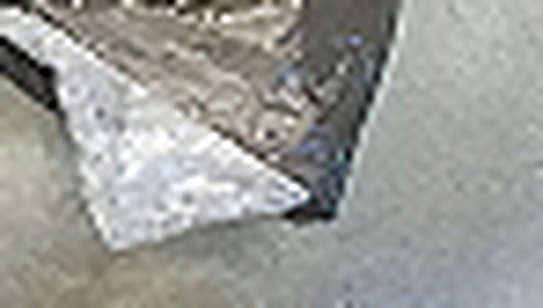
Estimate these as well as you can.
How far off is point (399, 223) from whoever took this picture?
80.8 centimetres
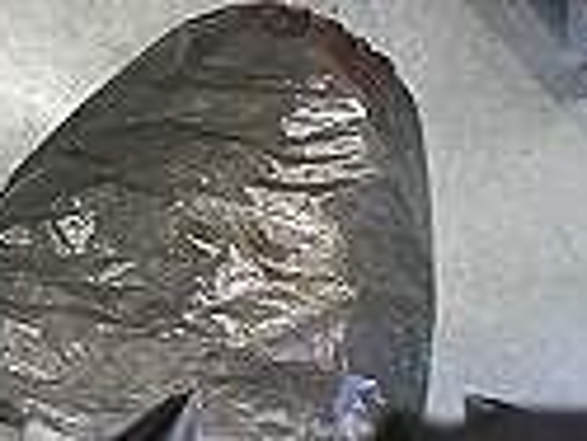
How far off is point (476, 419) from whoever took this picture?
9.4 centimetres
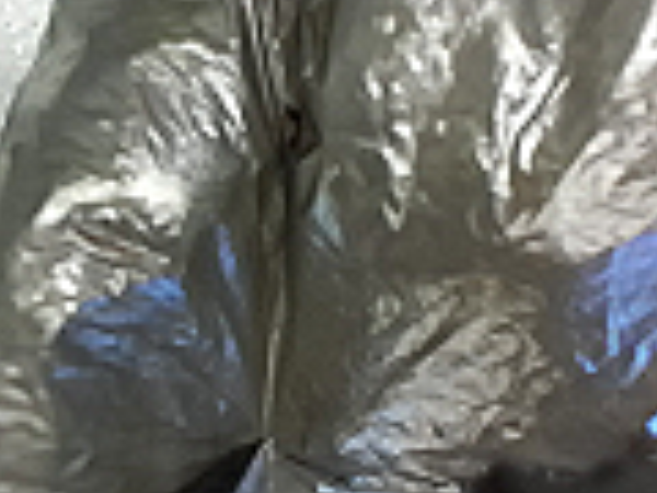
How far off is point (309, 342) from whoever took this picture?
13.3 centimetres
